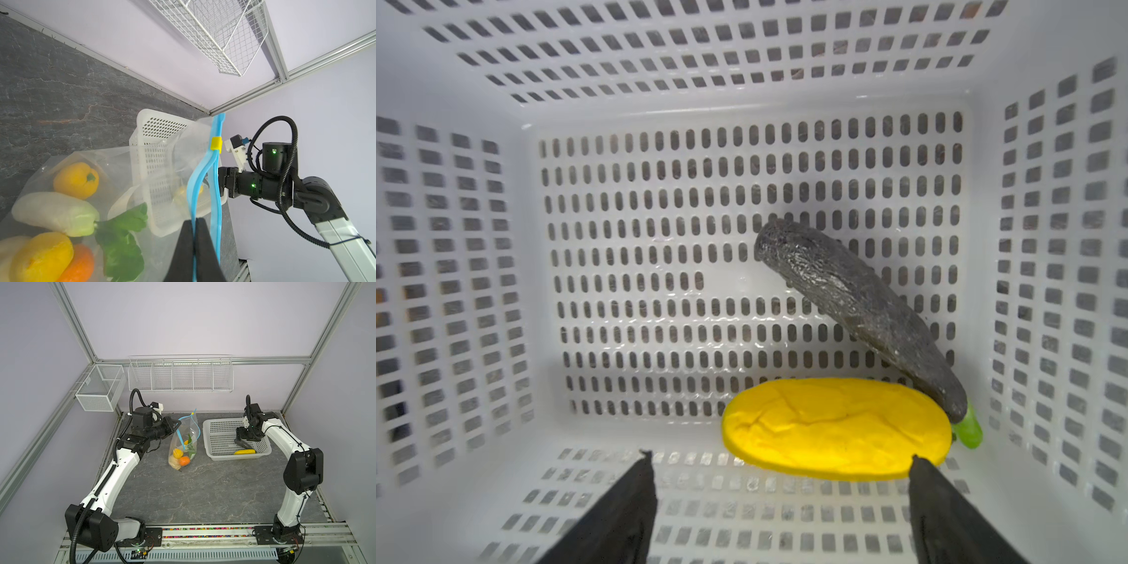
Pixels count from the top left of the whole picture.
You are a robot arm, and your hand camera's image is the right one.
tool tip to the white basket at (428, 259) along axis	10 cm
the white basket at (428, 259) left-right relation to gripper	Left
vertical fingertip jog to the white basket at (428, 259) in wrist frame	2 cm up
